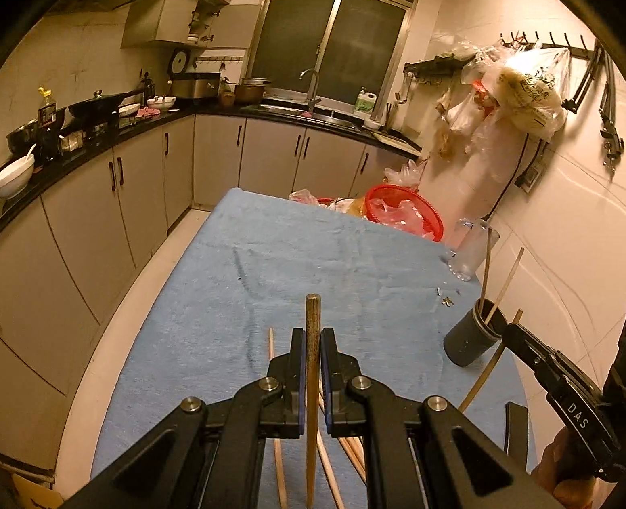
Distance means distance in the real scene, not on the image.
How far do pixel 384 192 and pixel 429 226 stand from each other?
23.3cm

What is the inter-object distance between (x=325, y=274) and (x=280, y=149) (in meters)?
1.218

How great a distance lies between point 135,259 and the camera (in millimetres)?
1060

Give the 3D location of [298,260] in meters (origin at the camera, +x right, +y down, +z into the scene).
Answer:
(-0.025, 0.011, 0.446)

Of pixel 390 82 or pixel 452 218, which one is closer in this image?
pixel 452 218

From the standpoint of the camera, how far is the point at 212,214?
1.597ft

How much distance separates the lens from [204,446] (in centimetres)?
5.2

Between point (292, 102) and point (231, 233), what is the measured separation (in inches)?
65.20

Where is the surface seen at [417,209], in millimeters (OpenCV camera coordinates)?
(410, -182, 906)

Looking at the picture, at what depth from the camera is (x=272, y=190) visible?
160.3 cm

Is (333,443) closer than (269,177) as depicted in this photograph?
Yes

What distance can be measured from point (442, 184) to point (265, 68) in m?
1.619

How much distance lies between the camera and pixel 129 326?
90.0 cm

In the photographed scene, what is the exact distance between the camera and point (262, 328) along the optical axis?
1.048 ft

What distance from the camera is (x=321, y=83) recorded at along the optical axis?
1.647 metres

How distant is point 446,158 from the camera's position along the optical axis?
0.994 meters

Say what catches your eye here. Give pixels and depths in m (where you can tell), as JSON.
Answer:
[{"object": "dark-tipped wooden chopstick", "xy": [312, 310], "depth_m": 0.110}, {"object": "dark cylindrical holder", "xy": [468, 341], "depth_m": 0.321}, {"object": "blue cloth", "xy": [268, 257], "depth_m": 0.431}, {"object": "glass mug", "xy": [470, 248]}, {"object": "red basket", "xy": [406, 212], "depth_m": 0.804}]

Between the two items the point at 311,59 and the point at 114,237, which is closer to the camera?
the point at 114,237
